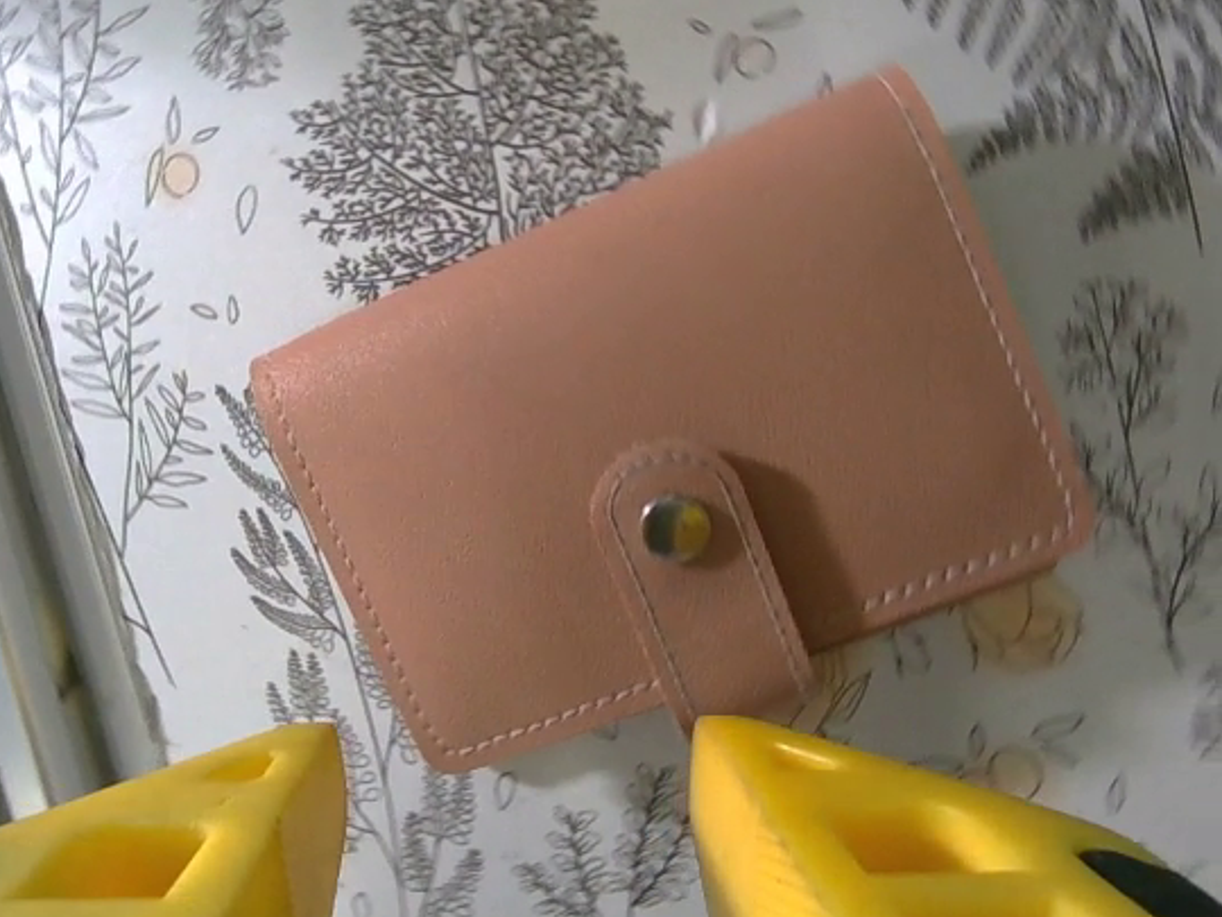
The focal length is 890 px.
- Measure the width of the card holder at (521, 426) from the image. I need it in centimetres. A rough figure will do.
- Around 10 centimetres, I'd say.
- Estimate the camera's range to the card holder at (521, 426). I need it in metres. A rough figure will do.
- Its depth is about 0.13 metres.
